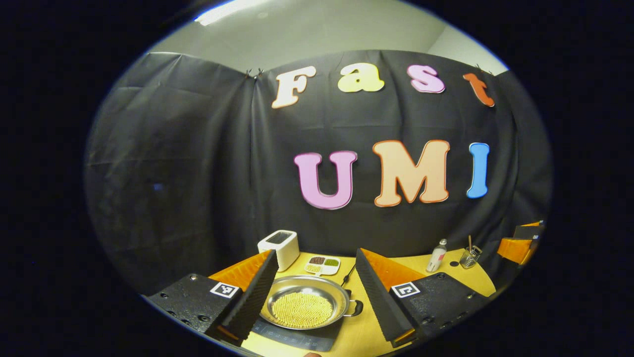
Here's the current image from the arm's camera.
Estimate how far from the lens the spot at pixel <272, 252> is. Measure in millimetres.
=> 133 millimetres
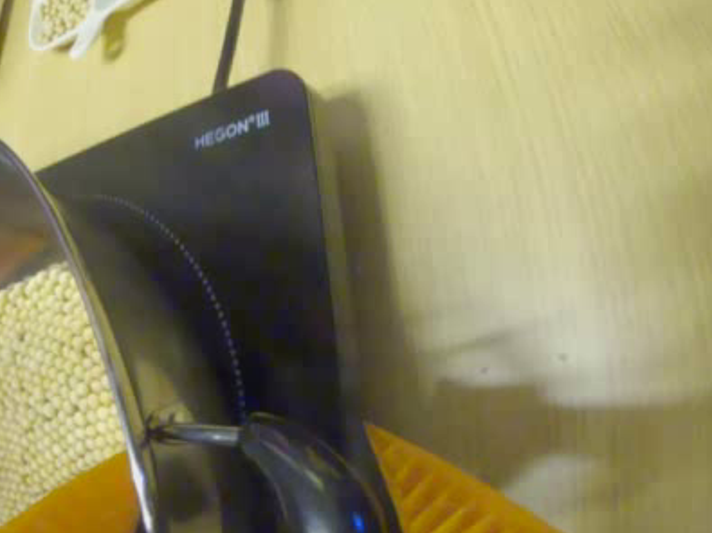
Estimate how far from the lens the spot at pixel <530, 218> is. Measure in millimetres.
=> 203 millimetres
